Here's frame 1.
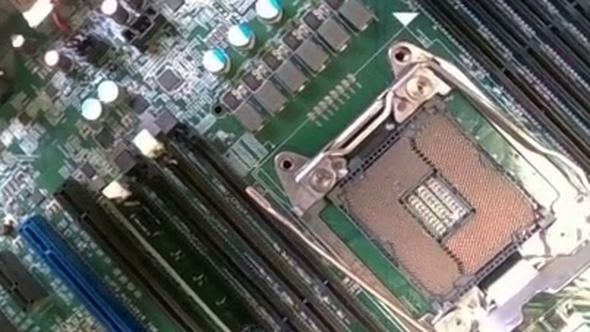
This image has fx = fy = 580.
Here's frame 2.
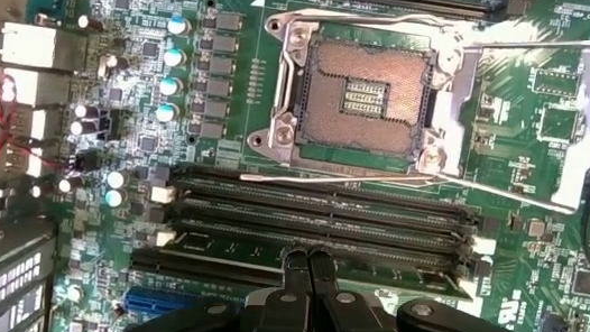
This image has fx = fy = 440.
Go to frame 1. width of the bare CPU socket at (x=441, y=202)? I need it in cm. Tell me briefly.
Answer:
Close to 5.8 cm.
